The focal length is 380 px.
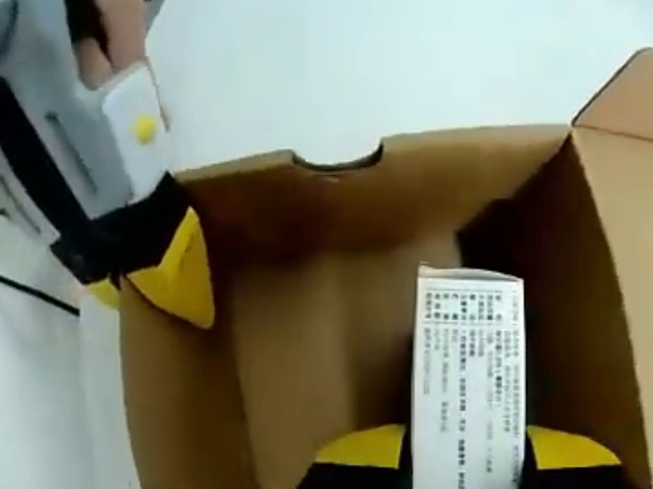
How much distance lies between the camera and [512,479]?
0.245 feet

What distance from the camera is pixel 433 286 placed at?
0.330ft

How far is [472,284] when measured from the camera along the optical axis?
98mm

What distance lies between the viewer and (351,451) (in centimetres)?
8.9

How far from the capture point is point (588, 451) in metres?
0.069

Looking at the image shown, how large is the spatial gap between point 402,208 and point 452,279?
53 millimetres

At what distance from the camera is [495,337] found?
9.1 centimetres

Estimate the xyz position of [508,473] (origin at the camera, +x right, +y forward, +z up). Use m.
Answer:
(0.041, 0.075, -0.058)

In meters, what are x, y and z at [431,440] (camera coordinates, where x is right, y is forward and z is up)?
(0.023, 0.083, -0.049)

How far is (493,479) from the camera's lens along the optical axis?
0.076m

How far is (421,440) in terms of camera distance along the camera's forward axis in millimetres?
84

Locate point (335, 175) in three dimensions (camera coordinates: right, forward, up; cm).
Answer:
(0.3, 12.7, 2.3)

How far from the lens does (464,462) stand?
7.9 centimetres
